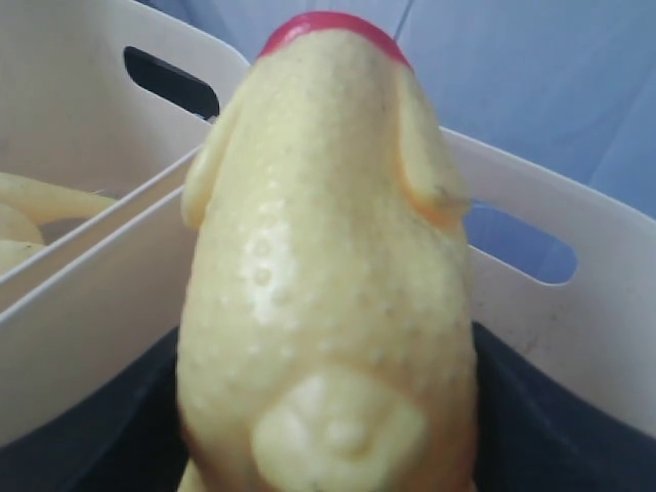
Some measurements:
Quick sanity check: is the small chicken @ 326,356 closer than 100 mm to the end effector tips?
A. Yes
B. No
A. Yes
